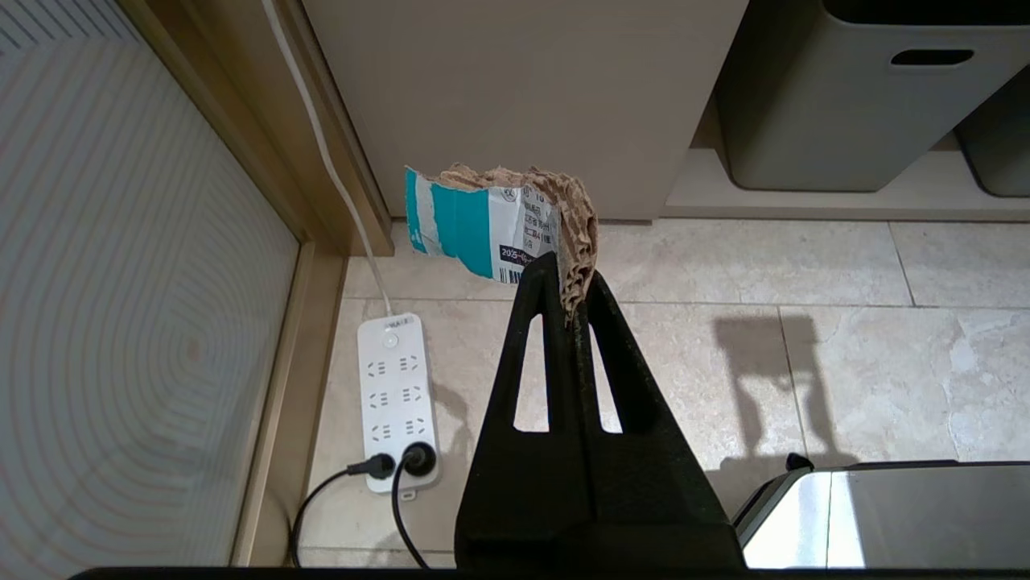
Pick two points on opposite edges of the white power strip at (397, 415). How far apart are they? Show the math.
Real size ~ 23.0 cm
Edge pixels: (385, 317), (407, 491)
Size in pixels = sqrt((407 - 385)**2 + (491 - 317)**2) = 175 px
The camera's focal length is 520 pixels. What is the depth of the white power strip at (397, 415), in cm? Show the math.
Depth = focal length * real size / size in pixels = 520 * 23.0 / 175 = 68.3 cm
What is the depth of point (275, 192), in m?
0.595
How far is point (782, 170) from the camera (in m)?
0.737
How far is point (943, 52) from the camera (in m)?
0.553
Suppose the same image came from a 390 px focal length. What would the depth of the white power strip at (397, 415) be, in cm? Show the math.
Depth = focal length * real size / size in pixels = 390 * 23.0 / 175 = 51.3 cm
